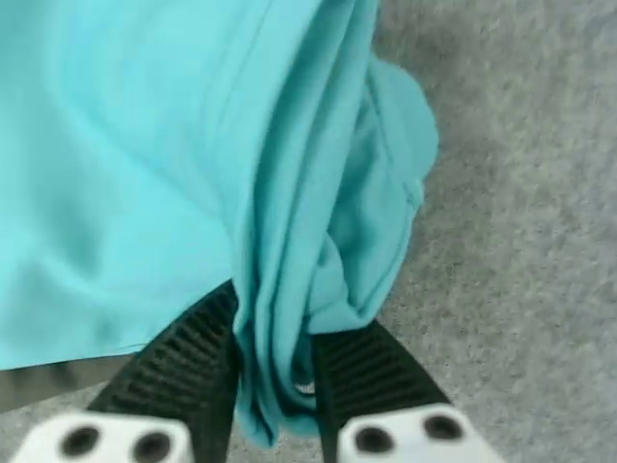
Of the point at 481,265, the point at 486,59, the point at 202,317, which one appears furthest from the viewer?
the point at 481,265

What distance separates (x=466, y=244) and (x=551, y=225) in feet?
0.117

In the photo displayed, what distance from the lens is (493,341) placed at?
0.649 feet

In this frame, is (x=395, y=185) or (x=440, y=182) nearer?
(x=395, y=185)

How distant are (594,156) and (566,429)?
13.1cm

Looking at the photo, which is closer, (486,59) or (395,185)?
(395,185)

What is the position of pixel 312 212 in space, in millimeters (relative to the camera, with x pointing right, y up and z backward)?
(1, 5, -111)

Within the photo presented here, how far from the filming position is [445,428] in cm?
8.0

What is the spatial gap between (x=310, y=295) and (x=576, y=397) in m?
0.171

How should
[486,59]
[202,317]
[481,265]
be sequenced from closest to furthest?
[202,317] < [486,59] < [481,265]

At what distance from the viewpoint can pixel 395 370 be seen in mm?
95

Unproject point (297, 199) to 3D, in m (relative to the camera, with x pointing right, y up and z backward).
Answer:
(-0.003, 0.008, -0.111)

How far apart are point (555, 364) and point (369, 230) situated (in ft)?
0.456

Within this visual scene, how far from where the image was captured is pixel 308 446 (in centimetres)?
20.7

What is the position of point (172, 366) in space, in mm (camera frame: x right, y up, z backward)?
(-28, -28, -92)

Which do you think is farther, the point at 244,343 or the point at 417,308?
the point at 417,308

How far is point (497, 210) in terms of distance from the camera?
0.593 ft

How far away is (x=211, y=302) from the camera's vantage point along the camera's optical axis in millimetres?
113

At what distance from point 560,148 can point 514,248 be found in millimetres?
43

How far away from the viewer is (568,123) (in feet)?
0.567

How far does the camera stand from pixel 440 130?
0.170 m

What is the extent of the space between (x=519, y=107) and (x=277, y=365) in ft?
0.437

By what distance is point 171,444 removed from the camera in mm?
72
